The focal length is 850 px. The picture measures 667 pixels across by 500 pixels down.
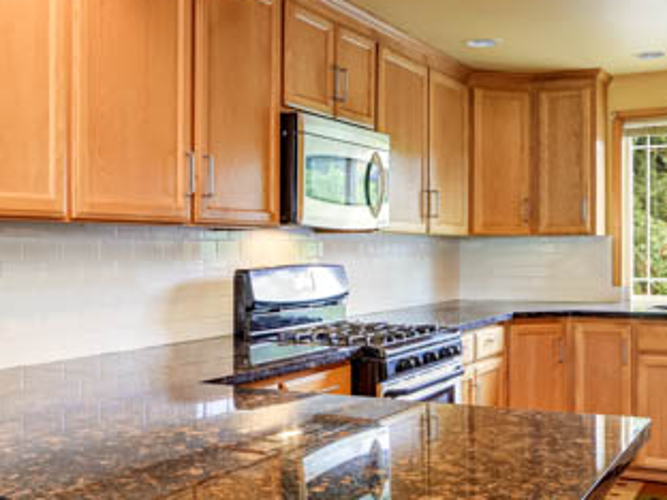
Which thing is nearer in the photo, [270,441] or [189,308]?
[270,441]

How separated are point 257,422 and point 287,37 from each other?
1904 millimetres

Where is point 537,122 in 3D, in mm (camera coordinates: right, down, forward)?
(1168, -727, 4772)

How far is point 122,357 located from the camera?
2.68m

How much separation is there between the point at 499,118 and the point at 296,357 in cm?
266

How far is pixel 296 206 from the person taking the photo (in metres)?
3.08

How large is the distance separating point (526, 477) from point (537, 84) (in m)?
3.91

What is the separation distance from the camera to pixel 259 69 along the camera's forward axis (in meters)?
2.98

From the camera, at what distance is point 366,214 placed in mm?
3557

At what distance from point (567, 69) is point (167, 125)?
288 cm

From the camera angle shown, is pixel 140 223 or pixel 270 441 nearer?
pixel 270 441

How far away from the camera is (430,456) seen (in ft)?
4.27

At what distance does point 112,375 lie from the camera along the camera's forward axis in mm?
2306

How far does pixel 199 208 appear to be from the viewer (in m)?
2.69

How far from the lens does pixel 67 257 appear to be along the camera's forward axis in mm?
2618

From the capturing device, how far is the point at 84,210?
226 cm

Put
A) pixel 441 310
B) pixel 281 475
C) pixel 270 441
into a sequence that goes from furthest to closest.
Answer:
pixel 441 310 > pixel 270 441 > pixel 281 475

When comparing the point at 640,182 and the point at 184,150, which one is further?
the point at 640,182

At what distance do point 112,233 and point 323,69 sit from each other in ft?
3.70

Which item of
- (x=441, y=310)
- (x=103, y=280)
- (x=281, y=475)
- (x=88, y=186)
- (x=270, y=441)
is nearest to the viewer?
(x=281, y=475)

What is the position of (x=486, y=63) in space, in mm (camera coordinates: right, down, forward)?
(845, -1029, 4611)

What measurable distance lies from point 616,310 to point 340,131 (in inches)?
79.2

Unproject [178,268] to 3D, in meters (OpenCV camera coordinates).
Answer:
(-0.54, 0.06, 3.06)
